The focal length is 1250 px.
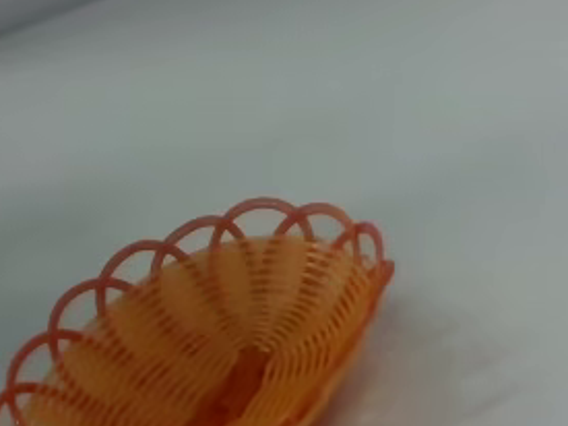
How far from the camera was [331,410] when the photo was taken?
509mm

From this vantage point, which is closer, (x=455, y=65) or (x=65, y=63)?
(x=455, y=65)

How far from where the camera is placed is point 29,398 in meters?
0.51

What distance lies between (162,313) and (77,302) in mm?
87

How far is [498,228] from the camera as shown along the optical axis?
1.942ft

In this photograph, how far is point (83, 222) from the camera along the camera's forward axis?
698mm

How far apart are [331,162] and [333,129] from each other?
0.04 metres

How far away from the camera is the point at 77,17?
99.0 centimetres

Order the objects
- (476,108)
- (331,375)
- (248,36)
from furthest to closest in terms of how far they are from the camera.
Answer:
(248,36)
(476,108)
(331,375)

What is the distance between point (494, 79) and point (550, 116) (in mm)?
62

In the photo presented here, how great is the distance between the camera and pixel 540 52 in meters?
0.74

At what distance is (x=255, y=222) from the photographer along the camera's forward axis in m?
0.64

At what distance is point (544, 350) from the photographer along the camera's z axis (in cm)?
51.0

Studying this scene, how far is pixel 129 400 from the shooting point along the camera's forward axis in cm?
51.8

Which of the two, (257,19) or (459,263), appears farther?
(257,19)

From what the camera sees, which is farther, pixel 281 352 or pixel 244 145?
pixel 244 145

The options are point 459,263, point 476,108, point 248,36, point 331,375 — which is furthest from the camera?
point 248,36

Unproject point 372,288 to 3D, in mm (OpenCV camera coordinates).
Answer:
(36, 30, 506)

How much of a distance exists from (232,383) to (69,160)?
0.29 meters

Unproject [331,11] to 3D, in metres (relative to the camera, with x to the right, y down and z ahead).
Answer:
(0.032, -0.136, 0.868)

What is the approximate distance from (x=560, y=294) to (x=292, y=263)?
0.376ft

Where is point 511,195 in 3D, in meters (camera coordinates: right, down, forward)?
(0.109, -0.008, 0.613)

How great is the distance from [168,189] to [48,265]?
0.08 m
